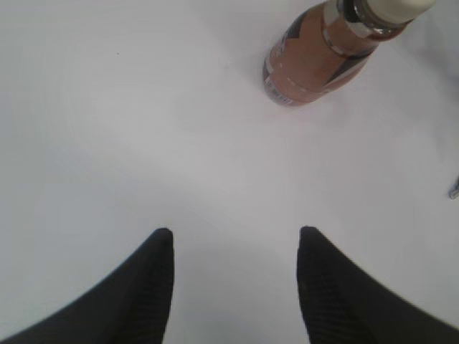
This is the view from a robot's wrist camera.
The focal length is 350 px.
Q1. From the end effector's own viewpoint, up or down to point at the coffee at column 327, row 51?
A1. up

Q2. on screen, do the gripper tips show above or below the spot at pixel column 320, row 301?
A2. above

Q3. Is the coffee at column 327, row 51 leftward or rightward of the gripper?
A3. right

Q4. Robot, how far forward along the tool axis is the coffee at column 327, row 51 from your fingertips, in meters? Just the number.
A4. 0.117

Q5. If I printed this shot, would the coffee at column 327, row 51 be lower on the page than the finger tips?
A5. no

